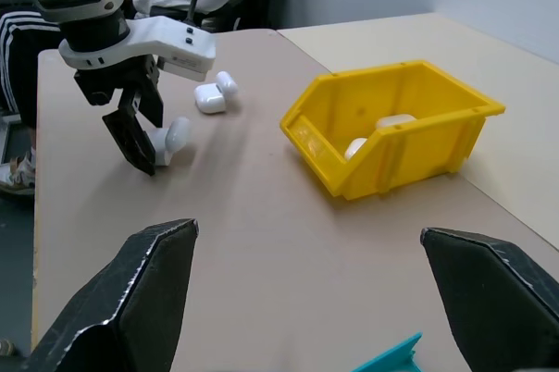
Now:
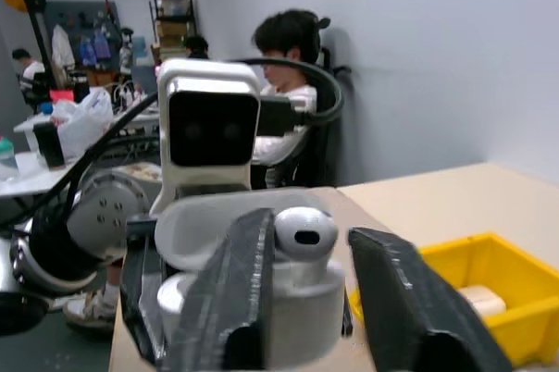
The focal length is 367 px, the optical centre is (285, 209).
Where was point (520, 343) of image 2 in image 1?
[432, 157]
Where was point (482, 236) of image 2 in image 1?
[414, 62]
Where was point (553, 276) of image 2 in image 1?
[471, 94]
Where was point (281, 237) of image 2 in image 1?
moved
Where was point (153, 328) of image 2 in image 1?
moved
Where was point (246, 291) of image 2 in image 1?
on the gripper
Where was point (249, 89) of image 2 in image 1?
out of view
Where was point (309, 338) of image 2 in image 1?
moved
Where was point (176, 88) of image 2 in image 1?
out of view
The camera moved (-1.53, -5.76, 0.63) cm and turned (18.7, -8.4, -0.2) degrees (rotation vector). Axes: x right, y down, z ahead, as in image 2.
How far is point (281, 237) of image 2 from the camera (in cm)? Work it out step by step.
Match in image 1: it moved, so can't triangulate
Estimated depth ≈ 9.4 cm
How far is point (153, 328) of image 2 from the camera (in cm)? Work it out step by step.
Match in image 1: it moved, so can't triangulate
Estimated depth ≈ 11.0 cm
